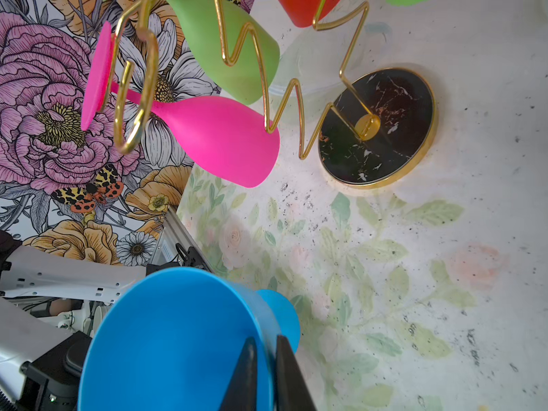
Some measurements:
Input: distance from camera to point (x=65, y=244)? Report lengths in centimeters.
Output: 60.9 cm
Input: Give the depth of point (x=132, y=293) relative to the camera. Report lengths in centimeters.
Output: 10.4 cm
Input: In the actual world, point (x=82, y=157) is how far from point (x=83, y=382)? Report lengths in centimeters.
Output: 64.3 cm
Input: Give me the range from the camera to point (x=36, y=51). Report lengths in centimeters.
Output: 45.4 cm
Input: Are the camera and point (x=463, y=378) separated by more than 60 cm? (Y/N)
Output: N
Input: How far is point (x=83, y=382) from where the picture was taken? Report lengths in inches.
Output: 3.6 in
